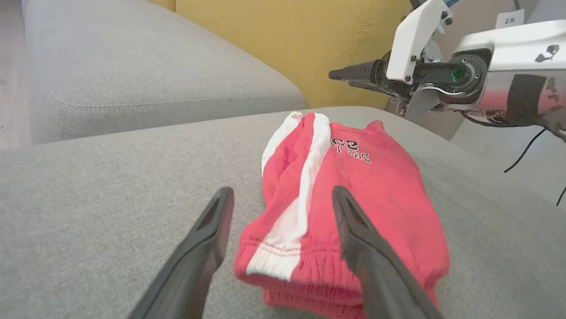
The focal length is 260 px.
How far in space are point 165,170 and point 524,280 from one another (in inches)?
14.09

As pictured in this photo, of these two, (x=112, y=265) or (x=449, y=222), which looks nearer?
(x=112, y=265)

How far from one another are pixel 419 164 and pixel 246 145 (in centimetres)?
25.7

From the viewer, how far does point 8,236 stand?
5.63 inches

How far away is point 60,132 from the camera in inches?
14.66

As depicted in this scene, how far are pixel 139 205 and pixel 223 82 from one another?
40.2cm

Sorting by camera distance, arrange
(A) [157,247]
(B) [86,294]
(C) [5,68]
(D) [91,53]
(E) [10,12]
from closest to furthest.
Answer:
1. (B) [86,294]
2. (A) [157,247]
3. (D) [91,53]
4. (C) [5,68]
5. (E) [10,12]

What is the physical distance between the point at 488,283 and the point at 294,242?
0.676 ft

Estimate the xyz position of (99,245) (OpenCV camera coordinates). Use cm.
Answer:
(-11.5, 5.3, 15.2)

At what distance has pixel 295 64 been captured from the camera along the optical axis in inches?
29.49

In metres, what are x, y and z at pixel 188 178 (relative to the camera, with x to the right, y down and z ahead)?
(-0.084, 0.017, 0.226)

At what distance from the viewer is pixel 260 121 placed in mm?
380

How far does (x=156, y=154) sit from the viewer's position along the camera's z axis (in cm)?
25.0

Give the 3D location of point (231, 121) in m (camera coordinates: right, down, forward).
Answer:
(-0.072, -0.053, 0.359)

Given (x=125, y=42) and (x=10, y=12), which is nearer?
(x=125, y=42)

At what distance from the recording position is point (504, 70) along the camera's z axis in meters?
0.20

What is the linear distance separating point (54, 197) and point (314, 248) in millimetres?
188

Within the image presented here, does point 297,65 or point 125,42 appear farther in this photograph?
point 297,65

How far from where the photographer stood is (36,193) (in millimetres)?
175

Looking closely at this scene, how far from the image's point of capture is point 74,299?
123mm

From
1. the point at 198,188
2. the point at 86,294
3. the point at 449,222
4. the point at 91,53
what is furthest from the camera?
the point at 91,53

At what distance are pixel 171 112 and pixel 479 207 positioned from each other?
19.28 inches

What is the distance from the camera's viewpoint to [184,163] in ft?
0.80
